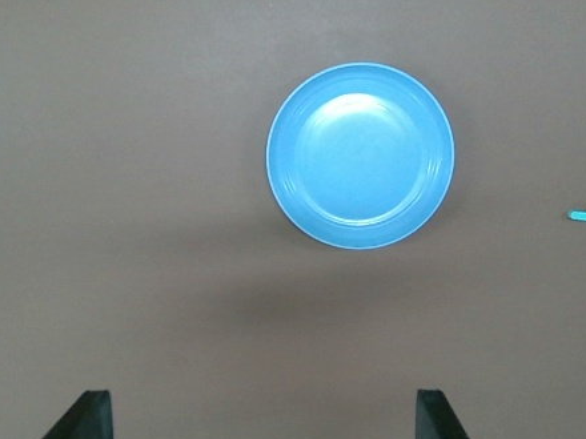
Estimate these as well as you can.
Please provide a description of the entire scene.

A glossy blue plate rests on a plain greyish-brown surface, with soft shadows below it. Two dark gripper fingers are visible at the bottom edge of the image. A small part of a bright blue object appears at the right edge.

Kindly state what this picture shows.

The picture shows a blue plate on a plain greyish-brown surface, viewed from above, with two dark gripper fingers at the bottom edge.

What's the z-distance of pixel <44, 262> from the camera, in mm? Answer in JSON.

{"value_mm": 595}

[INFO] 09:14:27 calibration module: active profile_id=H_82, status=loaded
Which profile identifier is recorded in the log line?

H_82

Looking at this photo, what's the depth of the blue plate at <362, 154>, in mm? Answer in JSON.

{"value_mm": 556}

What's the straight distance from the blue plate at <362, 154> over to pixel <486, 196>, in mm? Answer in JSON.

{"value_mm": 147}

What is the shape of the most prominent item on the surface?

It is round.

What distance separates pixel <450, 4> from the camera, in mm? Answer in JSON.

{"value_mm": 533}

